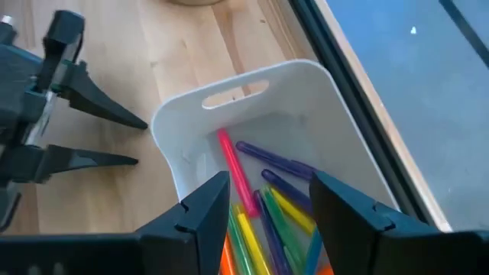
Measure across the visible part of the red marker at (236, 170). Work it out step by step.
Actual size ≈ 9.0 cm
Edge pixels: (221, 128), (253, 217)
Apparent size = √((253 − 221)² + (217 − 128)²) = 95 px
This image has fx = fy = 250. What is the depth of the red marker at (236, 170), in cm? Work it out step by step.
Distance = focal length × actual size / apparent size = 250 × 9.0 / 95 = 23.7 cm
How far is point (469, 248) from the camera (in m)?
0.04
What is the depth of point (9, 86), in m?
0.14
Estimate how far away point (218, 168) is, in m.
0.24
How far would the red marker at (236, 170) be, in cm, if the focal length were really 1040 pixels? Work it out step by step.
Distance = focal length × actual size / apparent size = 1040 × 9.0 / 95 = 98.5 cm
